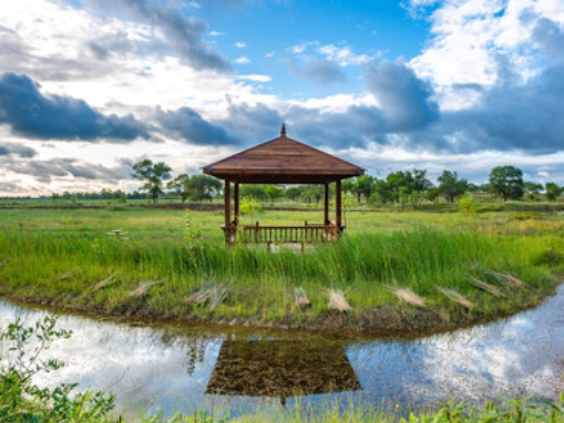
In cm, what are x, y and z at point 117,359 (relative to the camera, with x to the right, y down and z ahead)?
(-214, 196, 553)

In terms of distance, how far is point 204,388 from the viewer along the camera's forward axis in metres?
4.55

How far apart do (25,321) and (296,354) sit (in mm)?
4781

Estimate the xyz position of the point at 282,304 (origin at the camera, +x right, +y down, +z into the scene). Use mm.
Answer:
(32, 1669, 7284)

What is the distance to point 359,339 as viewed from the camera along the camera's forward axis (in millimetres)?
6145

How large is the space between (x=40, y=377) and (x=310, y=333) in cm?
356

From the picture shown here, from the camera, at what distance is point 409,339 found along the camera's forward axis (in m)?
6.10

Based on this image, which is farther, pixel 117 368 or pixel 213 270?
pixel 213 270

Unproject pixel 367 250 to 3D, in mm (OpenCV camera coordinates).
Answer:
(1886, 877, 8885)

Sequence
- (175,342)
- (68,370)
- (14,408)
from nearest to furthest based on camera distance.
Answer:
(14,408), (68,370), (175,342)

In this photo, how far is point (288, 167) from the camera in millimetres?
11586

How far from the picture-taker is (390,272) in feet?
27.7

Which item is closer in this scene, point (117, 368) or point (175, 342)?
point (117, 368)

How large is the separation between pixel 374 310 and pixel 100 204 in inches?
2428

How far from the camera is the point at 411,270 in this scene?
8.38 metres

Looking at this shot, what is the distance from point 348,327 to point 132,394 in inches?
136

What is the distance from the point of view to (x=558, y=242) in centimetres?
1384

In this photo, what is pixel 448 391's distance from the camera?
13.7 ft

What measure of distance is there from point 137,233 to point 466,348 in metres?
17.0

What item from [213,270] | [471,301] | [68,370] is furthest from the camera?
[213,270]

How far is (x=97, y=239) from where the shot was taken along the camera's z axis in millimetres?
10592

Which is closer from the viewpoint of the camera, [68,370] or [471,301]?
[68,370]

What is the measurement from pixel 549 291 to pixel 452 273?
2778 mm
